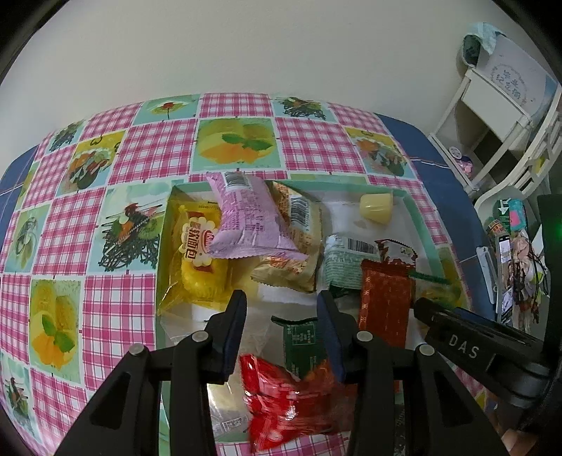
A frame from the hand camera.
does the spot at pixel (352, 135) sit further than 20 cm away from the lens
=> yep
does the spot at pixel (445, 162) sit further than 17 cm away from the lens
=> yep
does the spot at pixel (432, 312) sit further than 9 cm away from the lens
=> yep
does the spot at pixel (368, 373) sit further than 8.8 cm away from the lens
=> nope
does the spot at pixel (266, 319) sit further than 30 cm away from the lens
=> nope
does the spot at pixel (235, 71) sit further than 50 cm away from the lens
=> nope
